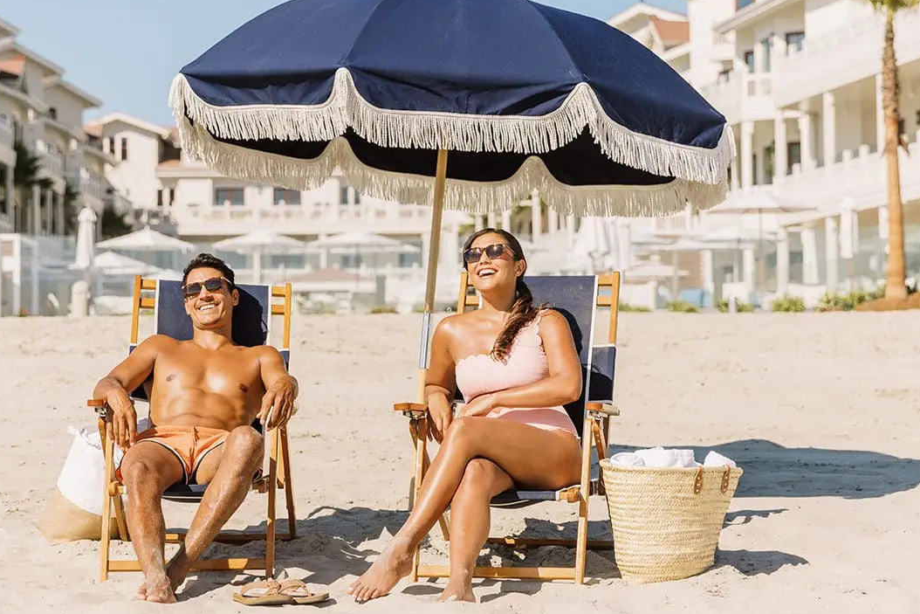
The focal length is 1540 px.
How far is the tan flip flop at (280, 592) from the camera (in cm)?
539.1
